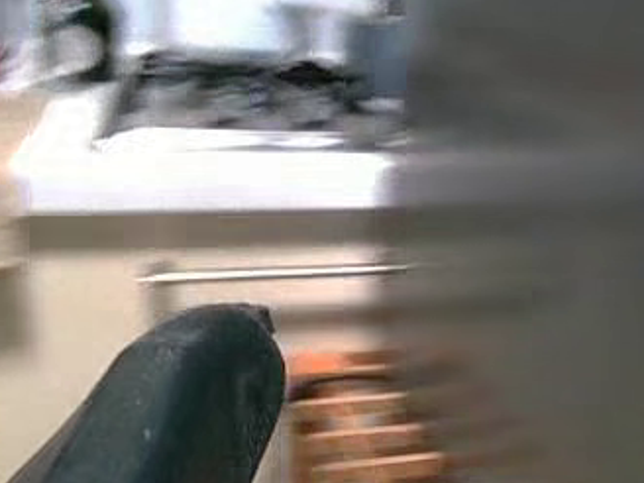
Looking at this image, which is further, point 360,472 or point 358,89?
point 358,89

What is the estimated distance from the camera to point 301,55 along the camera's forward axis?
913mm

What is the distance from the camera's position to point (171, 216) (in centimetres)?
62.3

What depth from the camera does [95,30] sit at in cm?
96.6

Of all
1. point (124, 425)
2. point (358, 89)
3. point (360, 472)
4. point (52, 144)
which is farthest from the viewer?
point (358, 89)

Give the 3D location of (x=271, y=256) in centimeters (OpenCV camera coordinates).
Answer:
(-3.9, 1.2, 64.9)

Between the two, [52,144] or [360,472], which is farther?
[52,144]

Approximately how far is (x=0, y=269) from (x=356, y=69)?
533 millimetres

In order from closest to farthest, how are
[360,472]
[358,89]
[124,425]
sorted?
[124,425] → [360,472] → [358,89]

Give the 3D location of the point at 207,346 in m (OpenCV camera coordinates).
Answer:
(-0.012, 0.011, 0.083)

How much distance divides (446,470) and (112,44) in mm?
695

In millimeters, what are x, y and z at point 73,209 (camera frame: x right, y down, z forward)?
(-178, -23, 601)

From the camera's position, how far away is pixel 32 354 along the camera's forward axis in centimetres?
64.0

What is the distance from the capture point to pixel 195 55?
0.892 meters

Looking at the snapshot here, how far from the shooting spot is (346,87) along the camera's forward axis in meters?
0.875

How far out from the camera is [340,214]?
645 millimetres

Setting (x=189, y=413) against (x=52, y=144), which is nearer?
(x=189, y=413)

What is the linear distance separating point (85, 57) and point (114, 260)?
16.97 inches

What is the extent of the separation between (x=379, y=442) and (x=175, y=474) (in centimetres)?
52.4

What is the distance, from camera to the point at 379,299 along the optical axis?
0.670 metres

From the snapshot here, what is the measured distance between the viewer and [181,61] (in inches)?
36.39

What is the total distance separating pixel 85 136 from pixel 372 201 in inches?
9.94

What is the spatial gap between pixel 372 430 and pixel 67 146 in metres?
0.324
